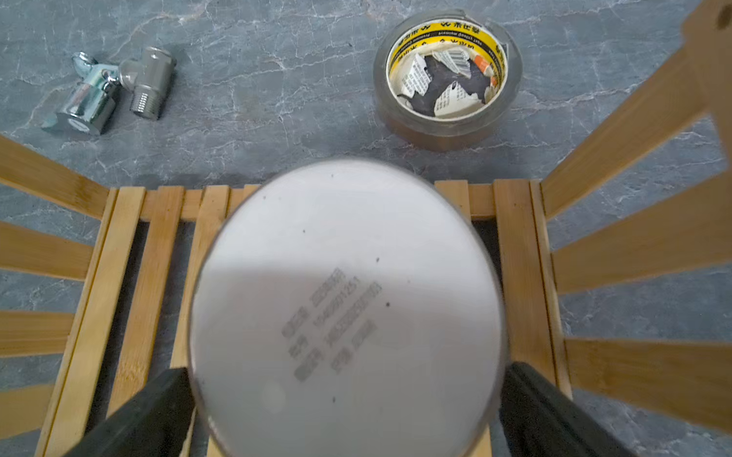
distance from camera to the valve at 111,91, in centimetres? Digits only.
25.5

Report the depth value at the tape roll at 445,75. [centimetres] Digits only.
23.6

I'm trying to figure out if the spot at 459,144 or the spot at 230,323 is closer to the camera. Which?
spot at 230,323

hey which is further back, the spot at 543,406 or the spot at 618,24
spot at 618,24

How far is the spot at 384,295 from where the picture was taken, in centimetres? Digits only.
9.1

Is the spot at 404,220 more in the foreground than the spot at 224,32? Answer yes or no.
yes

